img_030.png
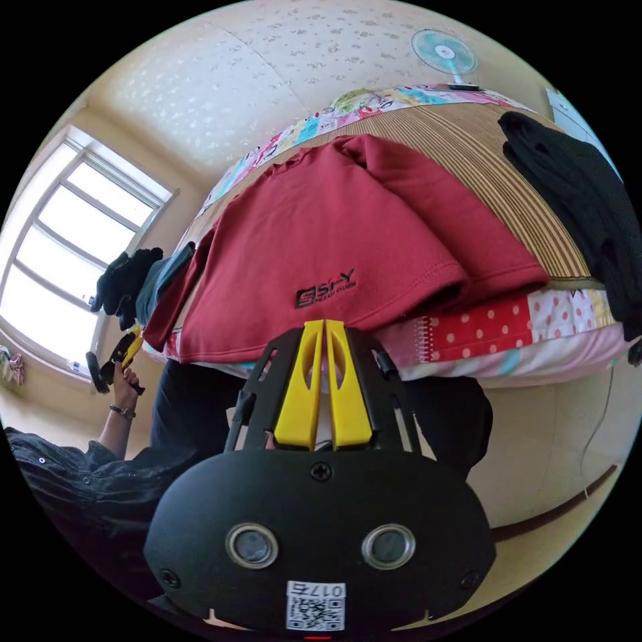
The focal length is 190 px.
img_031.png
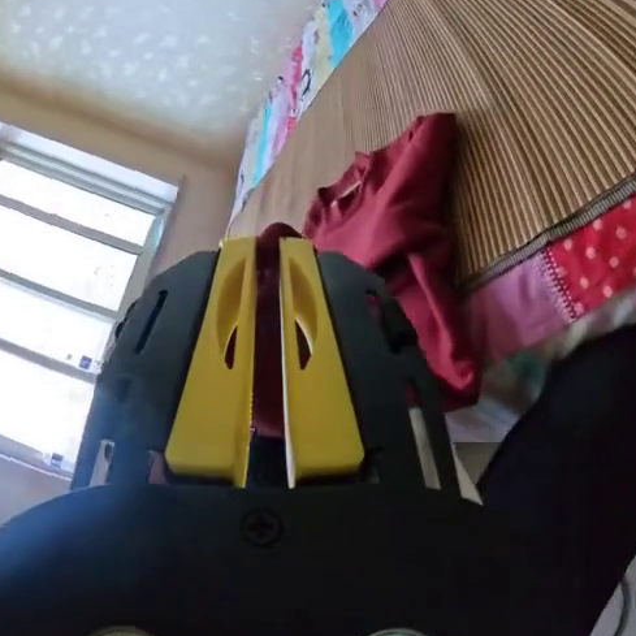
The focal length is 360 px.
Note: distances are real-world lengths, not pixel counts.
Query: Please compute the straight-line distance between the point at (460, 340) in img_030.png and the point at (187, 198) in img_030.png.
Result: 203.7 centimeters
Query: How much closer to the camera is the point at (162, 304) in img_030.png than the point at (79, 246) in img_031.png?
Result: 127.5 centimeters
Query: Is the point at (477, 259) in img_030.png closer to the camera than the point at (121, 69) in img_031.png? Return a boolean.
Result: True
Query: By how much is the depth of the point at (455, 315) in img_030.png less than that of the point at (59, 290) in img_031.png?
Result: 146.2 centimeters
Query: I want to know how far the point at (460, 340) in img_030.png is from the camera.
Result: 13.0 centimeters
